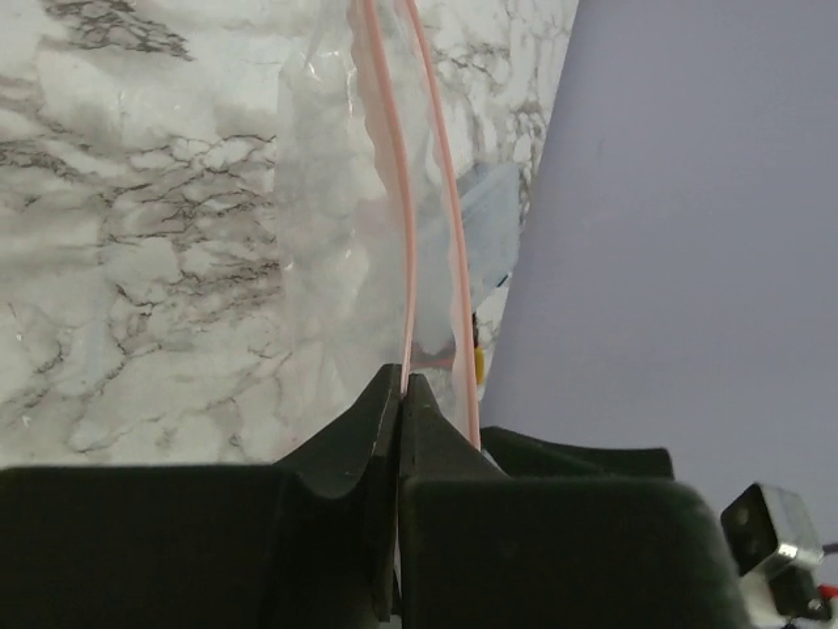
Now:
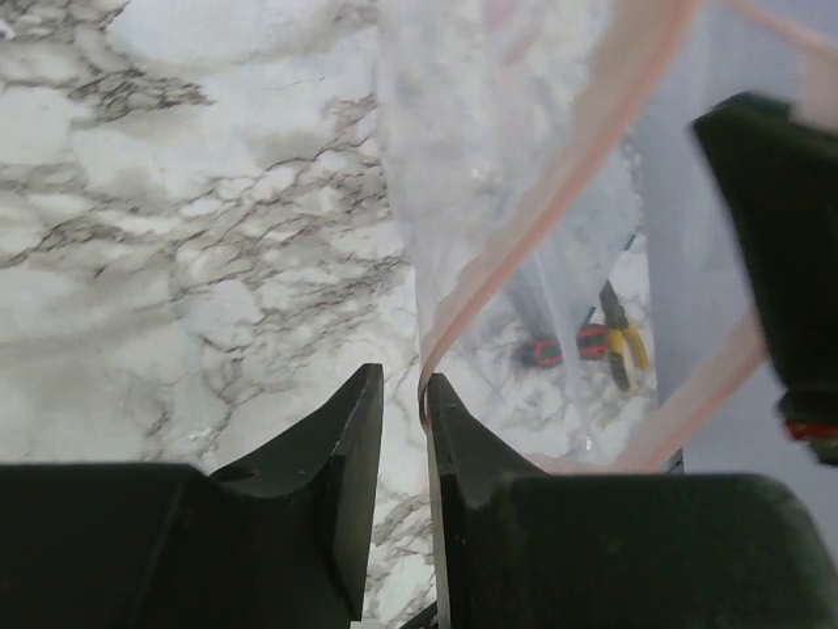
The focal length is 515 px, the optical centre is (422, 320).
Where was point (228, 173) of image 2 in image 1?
[187, 133]
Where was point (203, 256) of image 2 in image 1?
[140, 208]
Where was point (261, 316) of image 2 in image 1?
[179, 277]
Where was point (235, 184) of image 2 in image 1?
[190, 145]
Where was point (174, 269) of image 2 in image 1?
[108, 215]
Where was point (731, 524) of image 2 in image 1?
on the gripper
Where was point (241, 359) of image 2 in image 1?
[149, 315]
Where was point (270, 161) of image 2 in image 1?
[229, 132]
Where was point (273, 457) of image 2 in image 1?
on the gripper
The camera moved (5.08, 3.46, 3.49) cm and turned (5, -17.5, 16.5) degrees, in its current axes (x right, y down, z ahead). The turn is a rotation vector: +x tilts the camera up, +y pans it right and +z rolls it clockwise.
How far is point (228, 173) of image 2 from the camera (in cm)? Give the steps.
Same point in image 1: (187, 133)
Lens distortion: small
Corrected for the turn = (187, 133) rotated by (-5, 17.5, -16.5) degrees = (328, 241)
Disparity in x = 328 - 228 = 100 px
Pixels from centre = 328 - 422 = -94 px
Depth = (focal length · move right - pixels from centre · move ahead) / disparity = (515 · 5.08 - (-94) · 3.49) / 100 = (2616.2 - (-328.06)) / 100 = 2944.26 / 100 = 29.4 cm
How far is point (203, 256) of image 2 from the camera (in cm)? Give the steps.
Same point in image 1: (140, 208)
Lens distortion: small
Corrected for the turn = (140, 208) rotated by (-5, 17.5, -16.5) degrees = (309, 317)
Disparity in x = 309 - 203 = 106 px
Pixels from centre = 309 - 422 = -113 px
Depth = (focal length · move right - pixels from centre · move ahead) / disparity = (515 · 5.08 - (-113) · 3.49) / 106 = (2616.2 - (-394.37)) / 106 = 3010.57 / 106 = 28.4 cm
